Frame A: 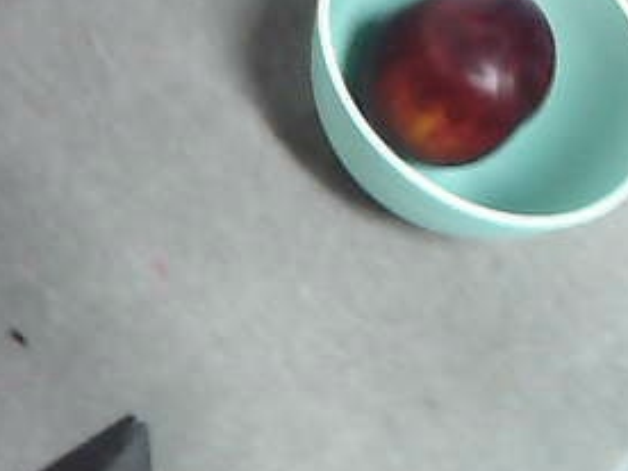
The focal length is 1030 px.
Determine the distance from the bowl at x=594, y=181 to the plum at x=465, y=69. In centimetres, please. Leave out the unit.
5.8

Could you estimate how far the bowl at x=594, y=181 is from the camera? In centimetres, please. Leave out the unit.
33.1

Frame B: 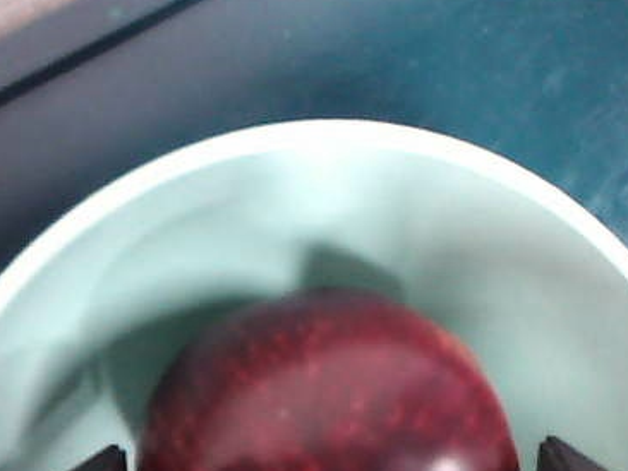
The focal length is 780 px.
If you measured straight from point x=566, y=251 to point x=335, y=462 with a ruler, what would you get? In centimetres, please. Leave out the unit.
5.1

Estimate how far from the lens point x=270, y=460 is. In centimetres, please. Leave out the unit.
10.5

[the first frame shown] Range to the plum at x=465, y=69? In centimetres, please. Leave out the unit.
31.8

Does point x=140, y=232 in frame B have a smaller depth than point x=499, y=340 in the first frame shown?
yes

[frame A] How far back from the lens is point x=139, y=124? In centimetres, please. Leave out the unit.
33.6

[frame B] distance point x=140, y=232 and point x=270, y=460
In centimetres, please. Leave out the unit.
4.4

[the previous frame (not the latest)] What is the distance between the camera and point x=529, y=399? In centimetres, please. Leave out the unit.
34.0

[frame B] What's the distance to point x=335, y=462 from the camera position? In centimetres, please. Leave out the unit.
10.4

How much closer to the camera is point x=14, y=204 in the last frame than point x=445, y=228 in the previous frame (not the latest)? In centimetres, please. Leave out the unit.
17.1

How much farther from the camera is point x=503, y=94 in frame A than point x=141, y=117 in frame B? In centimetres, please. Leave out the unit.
15.2

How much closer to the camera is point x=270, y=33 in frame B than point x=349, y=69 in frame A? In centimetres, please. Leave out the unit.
18.3

